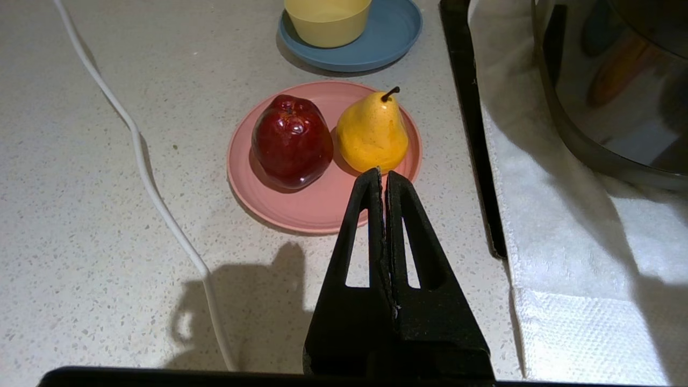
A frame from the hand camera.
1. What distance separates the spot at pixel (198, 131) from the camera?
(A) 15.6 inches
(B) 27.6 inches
(A) 15.6 inches
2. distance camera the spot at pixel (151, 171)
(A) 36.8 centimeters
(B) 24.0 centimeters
(A) 36.8 centimeters
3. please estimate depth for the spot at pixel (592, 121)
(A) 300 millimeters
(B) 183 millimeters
(A) 300 millimeters
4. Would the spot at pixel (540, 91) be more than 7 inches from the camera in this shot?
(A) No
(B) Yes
(B) Yes
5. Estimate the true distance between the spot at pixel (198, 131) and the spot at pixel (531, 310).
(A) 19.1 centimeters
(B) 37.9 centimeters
(B) 37.9 centimeters
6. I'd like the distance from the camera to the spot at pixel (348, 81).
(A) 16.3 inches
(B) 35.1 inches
(A) 16.3 inches
